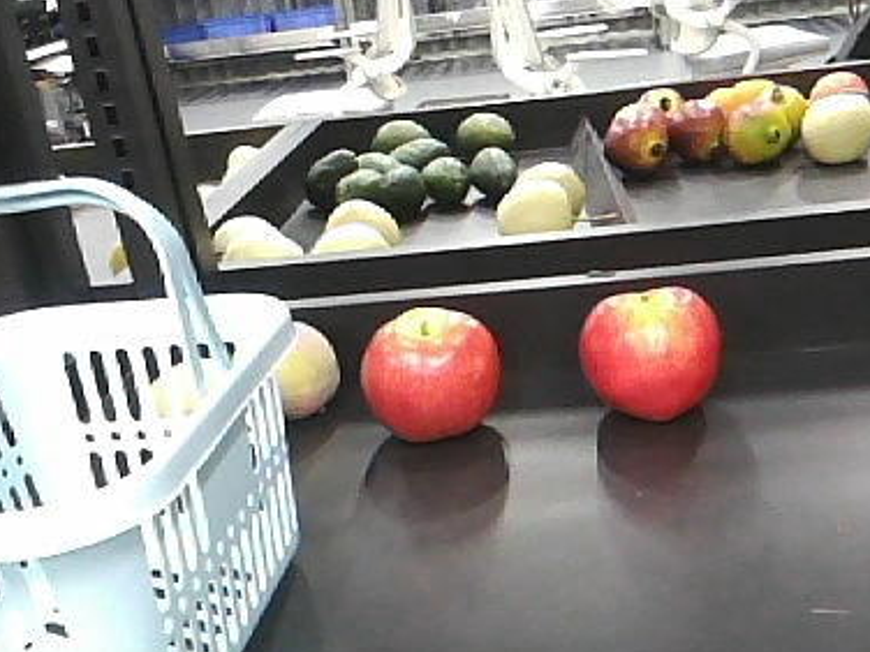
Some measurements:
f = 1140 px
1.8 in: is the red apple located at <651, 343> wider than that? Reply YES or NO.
YES
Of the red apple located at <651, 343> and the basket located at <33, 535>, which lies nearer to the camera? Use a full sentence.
Between the basket located at <33, 535> and the red apple located at <651, 343>, the nearer to the camera turns out to be the basket.
